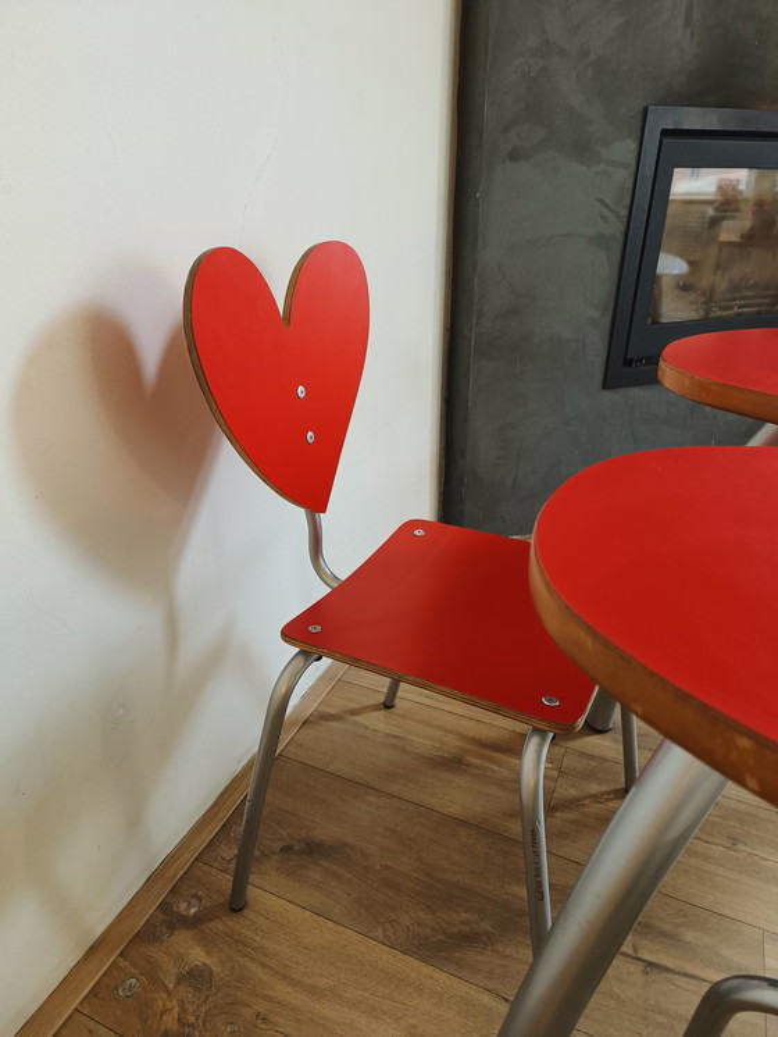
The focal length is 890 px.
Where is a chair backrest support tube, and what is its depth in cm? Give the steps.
Location: (318, 549)
Edge pixels: (306, 508), (329, 587)
Size in pixels = √((329 - 306)² + (587 - 508)²) = 82 px
Physical size ≈ 9.9 cm
Depth = focal length · physical size / size in pixels = 890 · 9.9 / 82 = 107.5 cm
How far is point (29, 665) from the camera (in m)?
0.861
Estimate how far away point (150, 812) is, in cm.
106.9
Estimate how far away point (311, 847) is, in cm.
115.8
